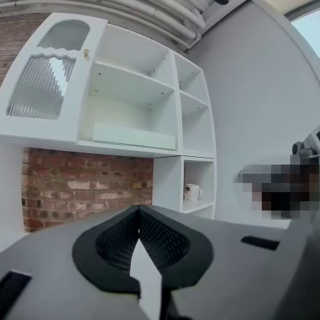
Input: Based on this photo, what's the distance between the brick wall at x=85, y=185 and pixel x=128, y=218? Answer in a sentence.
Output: Taking depth into account, the brick wall at x=85, y=185 and pixel x=128, y=218 are 59.2 centimeters apart.
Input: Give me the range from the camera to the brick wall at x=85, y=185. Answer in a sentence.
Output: The brick wall at x=85, y=185 sits 53.6 centimeters from the camera.
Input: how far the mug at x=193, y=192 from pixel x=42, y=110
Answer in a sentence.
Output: Measured point to point, the mug at x=193, y=192 and pixel x=42, y=110 are 76.4 centimeters apart.
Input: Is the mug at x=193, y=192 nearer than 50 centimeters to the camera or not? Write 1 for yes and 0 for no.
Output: 0
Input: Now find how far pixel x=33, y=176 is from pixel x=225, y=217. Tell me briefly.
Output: Straight-line distance, pixel x=225, y=217 to pixel x=33, y=176: 133.5 centimeters.
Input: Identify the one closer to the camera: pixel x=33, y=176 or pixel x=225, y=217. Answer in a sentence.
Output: Comparing pixel x=33, y=176 with pixel x=225, y=217, the nearer to the camera is pixel x=33, y=176.
